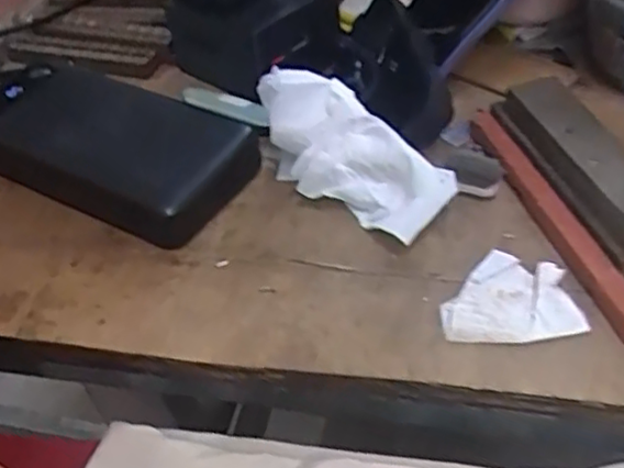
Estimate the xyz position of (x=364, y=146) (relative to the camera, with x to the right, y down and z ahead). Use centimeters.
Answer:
(2.3, -3.9, 32.5)

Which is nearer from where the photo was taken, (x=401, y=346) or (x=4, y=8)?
(x=401, y=346)

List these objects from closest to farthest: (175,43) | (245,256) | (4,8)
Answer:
1. (245,256)
2. (175,43)
3. (4,8)

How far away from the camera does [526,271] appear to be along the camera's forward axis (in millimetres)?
294

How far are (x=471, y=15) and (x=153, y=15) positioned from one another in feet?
0.71

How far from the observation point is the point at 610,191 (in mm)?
293

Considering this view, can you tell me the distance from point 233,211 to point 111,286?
6.6 cm

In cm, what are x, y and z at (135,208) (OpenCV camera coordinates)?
(-8.0, -1.2, 32.8)

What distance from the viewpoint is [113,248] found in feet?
1.09

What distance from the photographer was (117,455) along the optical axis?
289 millimetres

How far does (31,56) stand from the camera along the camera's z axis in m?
0.45

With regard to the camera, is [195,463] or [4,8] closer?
[195,463]

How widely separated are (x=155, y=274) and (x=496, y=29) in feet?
0.85

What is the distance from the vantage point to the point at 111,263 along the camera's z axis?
0.33 meters

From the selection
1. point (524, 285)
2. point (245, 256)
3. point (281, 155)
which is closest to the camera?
point (524, 285)

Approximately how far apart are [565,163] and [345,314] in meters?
0.12

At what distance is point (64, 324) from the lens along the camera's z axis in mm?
306

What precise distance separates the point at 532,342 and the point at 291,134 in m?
0.14

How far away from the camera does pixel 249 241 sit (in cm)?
33.2

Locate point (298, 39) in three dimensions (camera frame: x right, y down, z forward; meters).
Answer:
(-0.008, -0.111, 0.411)

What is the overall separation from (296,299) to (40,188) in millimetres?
151

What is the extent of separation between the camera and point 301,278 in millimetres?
313
